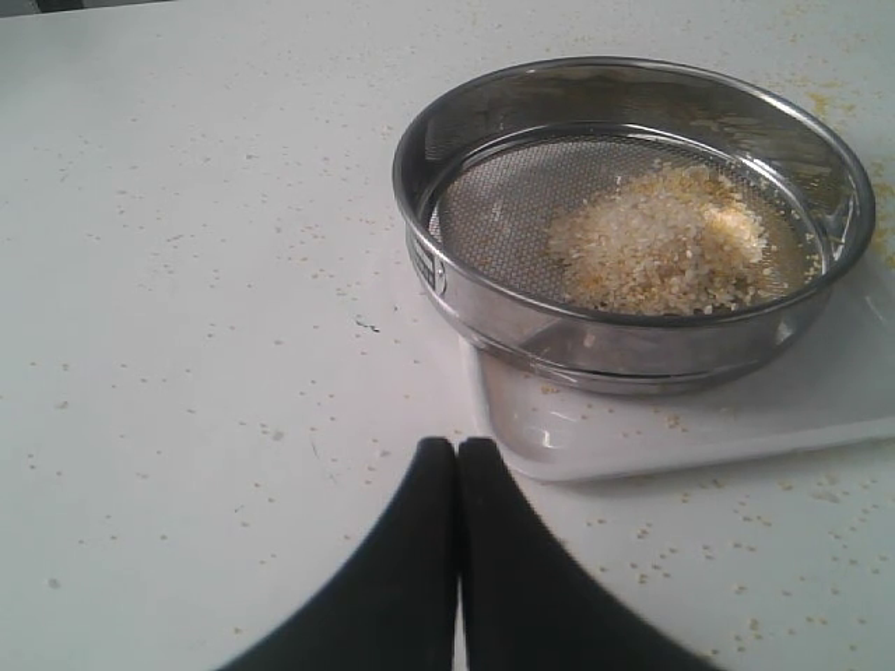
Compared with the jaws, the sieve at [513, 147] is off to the right.
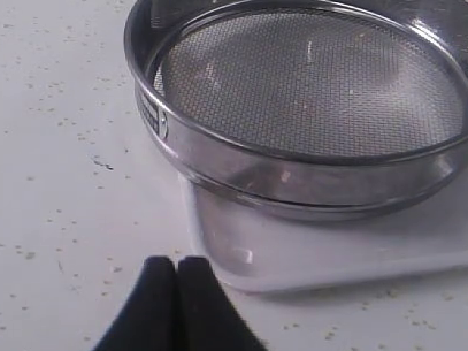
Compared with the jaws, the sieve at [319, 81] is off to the right.
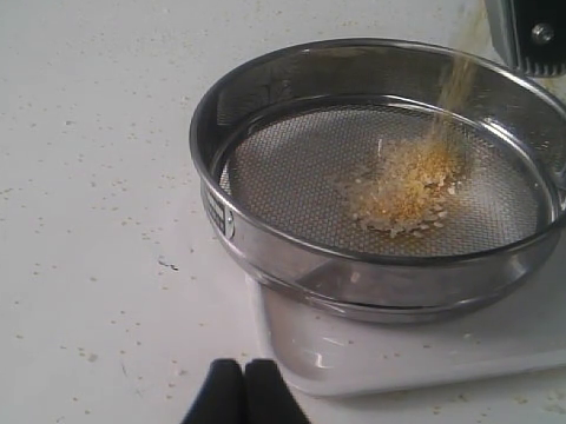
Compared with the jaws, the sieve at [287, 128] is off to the right.
